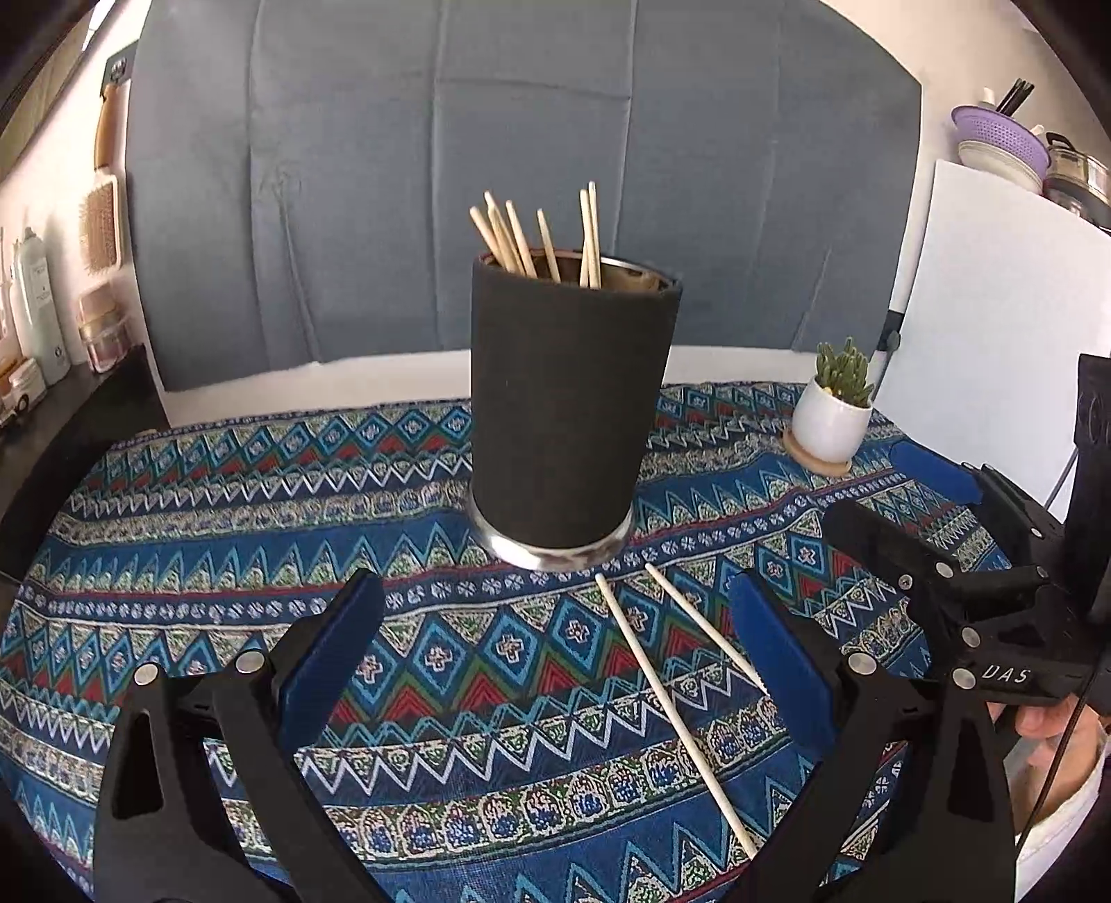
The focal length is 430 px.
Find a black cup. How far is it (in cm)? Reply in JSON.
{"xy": [566, 410], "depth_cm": 19.7}
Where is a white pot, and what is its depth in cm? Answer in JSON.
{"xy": [834, 410], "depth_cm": 33.0}
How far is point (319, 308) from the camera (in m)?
0.39
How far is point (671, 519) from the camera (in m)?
0.29
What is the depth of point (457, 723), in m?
0.17
